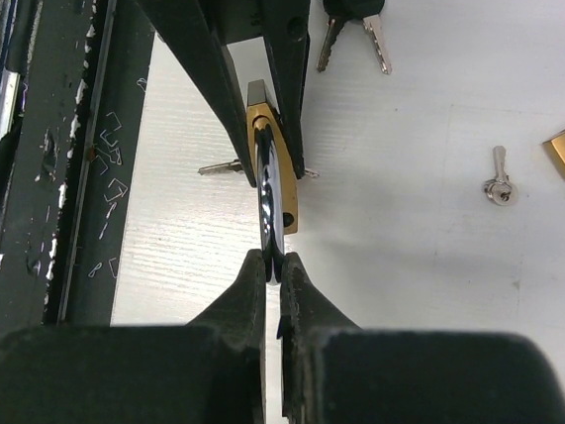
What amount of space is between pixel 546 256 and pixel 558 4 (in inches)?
5.82

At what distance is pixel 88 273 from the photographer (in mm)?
263

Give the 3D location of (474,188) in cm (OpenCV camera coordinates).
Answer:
(11.1, -1.4, 22.5)

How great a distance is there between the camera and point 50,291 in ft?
0.81

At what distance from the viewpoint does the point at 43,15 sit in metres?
0.26

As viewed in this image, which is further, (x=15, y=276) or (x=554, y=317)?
(x=15, y=276)

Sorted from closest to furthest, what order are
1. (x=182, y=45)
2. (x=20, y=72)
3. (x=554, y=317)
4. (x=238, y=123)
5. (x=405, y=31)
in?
(x=182, y=45)
(x=238, y=123)
(x=554, y=317)
(x=405, y=31)
(x=20, y=72)

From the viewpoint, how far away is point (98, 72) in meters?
0.26

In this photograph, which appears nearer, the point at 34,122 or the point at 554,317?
the point at 554,317

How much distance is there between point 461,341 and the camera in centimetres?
3.3

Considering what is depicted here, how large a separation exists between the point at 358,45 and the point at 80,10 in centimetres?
18.8

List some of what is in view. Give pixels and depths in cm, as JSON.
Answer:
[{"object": "shackle", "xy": [270, 194], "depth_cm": 13.4}]

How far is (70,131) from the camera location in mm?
251

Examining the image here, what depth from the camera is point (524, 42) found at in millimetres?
229

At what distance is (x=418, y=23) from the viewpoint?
0.775 feet

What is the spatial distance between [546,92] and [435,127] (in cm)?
6.6

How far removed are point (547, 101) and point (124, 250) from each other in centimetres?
27.0

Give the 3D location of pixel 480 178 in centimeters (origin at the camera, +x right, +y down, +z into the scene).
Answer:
(11.5, -1.9, 22.5)
